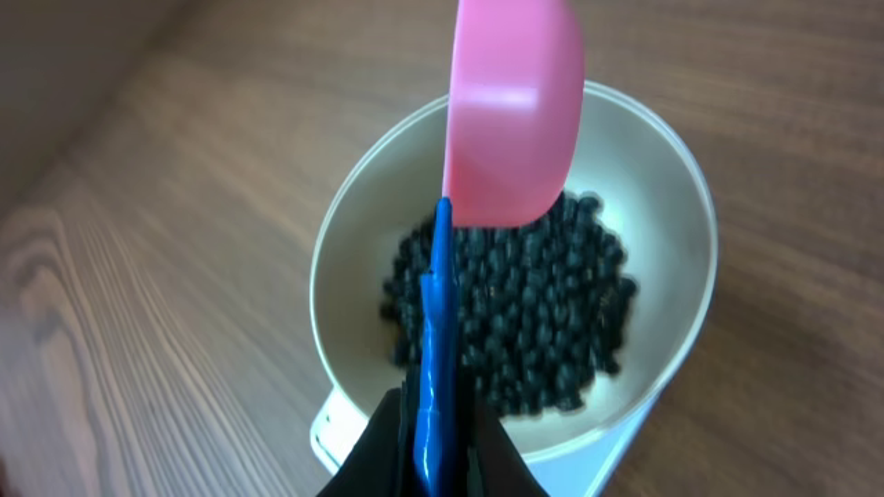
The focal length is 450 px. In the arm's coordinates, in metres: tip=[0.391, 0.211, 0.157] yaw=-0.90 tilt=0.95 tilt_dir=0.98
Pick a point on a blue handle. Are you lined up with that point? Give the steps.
Blue handle: at (434, 430)
Going straight down, the gripper lands at: (534, 439)
Offset right in the picture ≈ 0.009 m, ignoring height (the point only appears left of the landing spot because of the viewpoint)
Offset up in the picture ≈ -0.005 m, ignoring height (the point only appears above the landing spot because of the viewpoint)
Picture right, in the arm's axes = (cos(yaw), sin(yaw)) = (cos(-0.90), sin(-0.90)) = (0.622, -0.783)
Picture up, in the arm's axes = (-sin(yaw), cos(yaw)) = (0.783, 0.622)
Move = offset right × picture right + offset up × picture up = 0.009 × (0.622, -0.783) + (-0.005) × (0.783, 0.622) = (0.002, -0.010) m
New position = tip + move = (0.391, 0.211) + (0.002, -0.010) = (0.393, 0.201) m
Length of the move = √(0.002² + (-0.010)²) = 0.010 m
Lined up (within 0.02 m)? 0.010 < 0.02, so yes
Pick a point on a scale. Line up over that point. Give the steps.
Scale: at (572, 475)
Going straight down, the gripper lands at: (534, 439)
Offset right in the picture ≈ 0.006 m
Offset up in the picture ≈ -0.013 m
Picture right, in the arm's axes = (cos(yaw), sin(yaw)) = (cos(-0.90), sin(-0.90)) = (0.622, -0.783)
Picture up, in the arm's axes = (-sin(yaw), cos(yaw)) = (0.783, 0.622)
Move = offset right × picture right + offset up × picture up = 0.006 × (0.622, -0.783) + (-0.013) × (0.783, 0.622) = (-0.006, -0.013) m
New position = tip + move = (0.391, 0.211) + (-0.006, -0.013) = (0.385, 0.198) m
Length of the move = √((-0.006)² + (-0.013)²) = 0.014 m
Lined up to begin with (within 0.02 m)? 0.014 < 0.02, so yes
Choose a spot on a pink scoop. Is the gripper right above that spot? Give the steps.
Pink scoop: at (517, 64)
Going straight down, the gripper lands at: (534, 439)
Offset right in the picture ≈ 0.027 m, ignoring height (the point only appears left of the landing spot because of the viewpoint)
Offset up in the picture ≈ 0.076 m
Picture right, in the arm's axes = (cos(yaw), sin(yaw)) = (cos(-0.90), sin(-0.90)) = (0.622, -0.783)
Picture up, in the arm's axes = (-sin(yaw), cos(yaw)) = (0.783, 0.622)
Move = offset right × picture right + offset up × picture up = 0.027 × (0.622, -0.783) + 0.076 × (0.783, 0.622) = (0.076, 0.026) m
New position = tip + move = (0.391, 0.211) + (0.076, 0.026) = (0.467, 0.237) m
Length of the move = √(0.076² + 0.026²) = 0.080 m
Lined up (within 0.02 m)? 0.080 ≥ 0.02, so no
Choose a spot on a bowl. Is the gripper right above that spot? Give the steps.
Bowl: at (633, 166)
Going straight down, the gripper lands at: (534, 439)
Offset right in the picture ≈ 0.055 m
Offset up in the picture ≈ 0.108 m
Picture right, in the arm's axes = (cos(yaw), sin(yaw)) = (cos(-0.90), sin(-0.90)) = (0.622, -0.783)
Picture up, in the arm's axes = (-sin(yaw), cos(yaw)) = (0.783, 0.622)
Move = offset right × picture right + offset up × picture up = 0.055 × (0.622, -0.783) + 0.108 × (0.783, 0.622) = (0.119, 0.024) m
New position = tip + move = (0.391, 0.211) + (0.119, 0.024) = (0.510, 0.235) m
Length of the move = √(0.119² + 0.024²) = 0.121 m
Lined up (within 0.02 m)? 0.121 ≥ 0.02, so no
